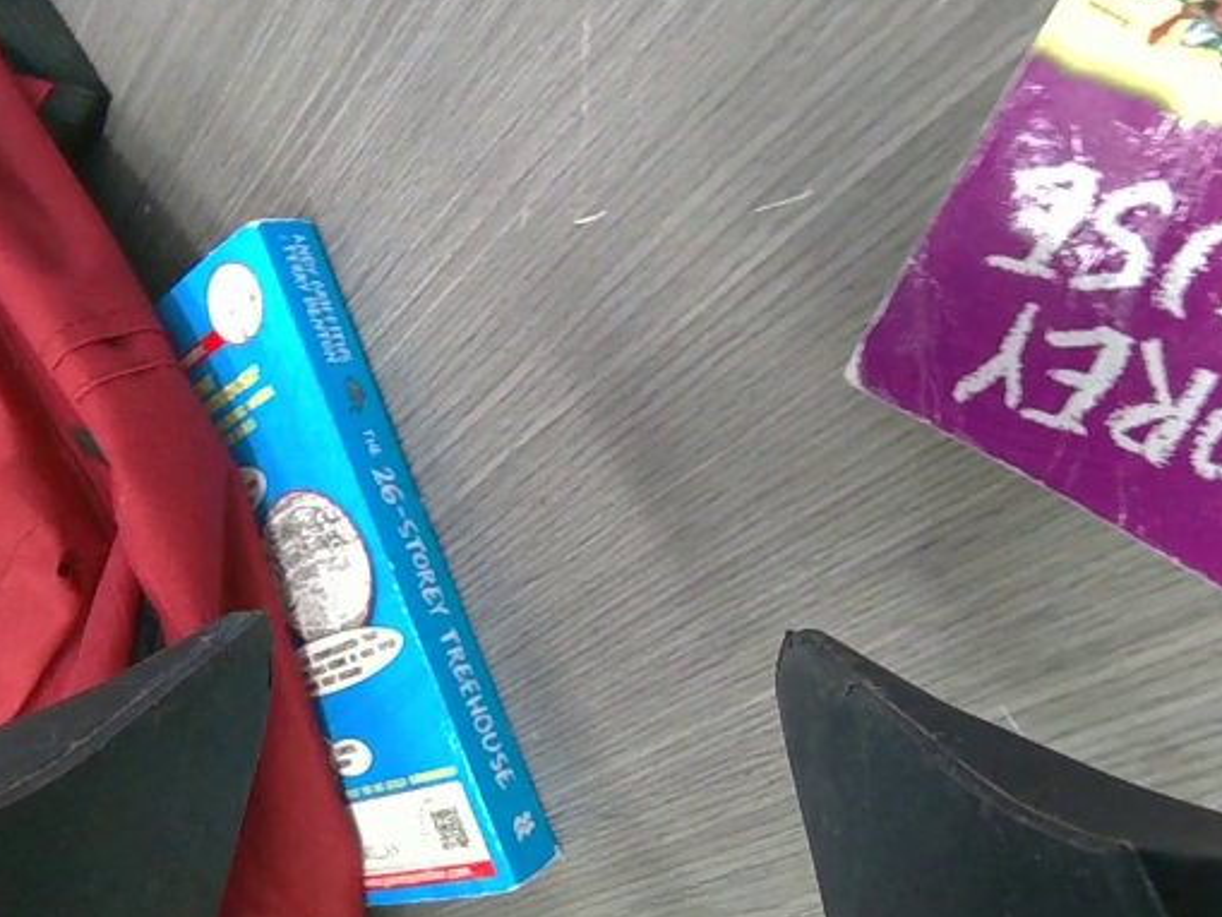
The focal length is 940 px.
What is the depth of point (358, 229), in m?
0.263
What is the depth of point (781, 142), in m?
0.188
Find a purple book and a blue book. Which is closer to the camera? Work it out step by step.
Purple book: pixel (1112, 308), depth: about 13.5 cm
Blue book: pixel (356, 598), depth: about 26.2 cm
Comparison: 13.5 < 26.2
Closer to the camera: purple book
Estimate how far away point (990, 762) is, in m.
0.089
